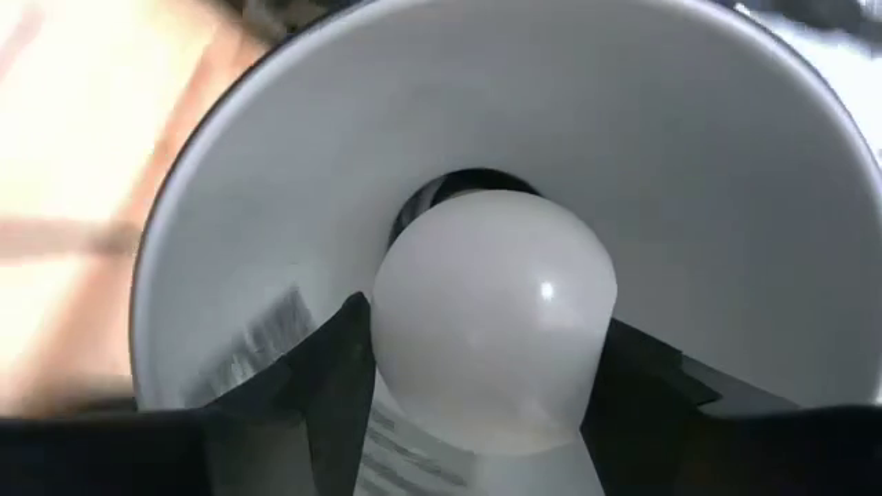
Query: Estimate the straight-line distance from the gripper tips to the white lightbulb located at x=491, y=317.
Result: About 2.8 cm.
